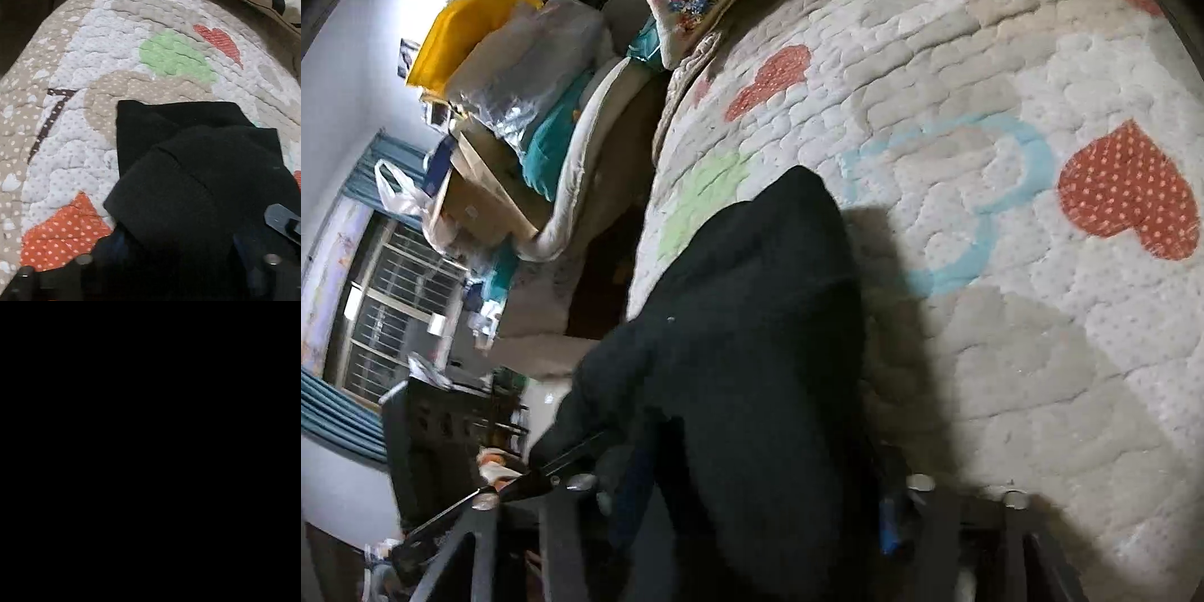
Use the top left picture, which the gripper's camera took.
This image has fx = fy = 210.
Checking: how far is the quilt @ 69,144 from my camera right now, in inches?
about 5.2 in
Is the separation between the spot at 110,161 and the camera under 2.8 in? True or false?
false
Tell me the distance from the viewpoint to the black pants @ 196,192. (in inches)
about 4.9 in
Give the depth of the spot at 195,202 relative to the camera. (in inches)
about 4.8 in
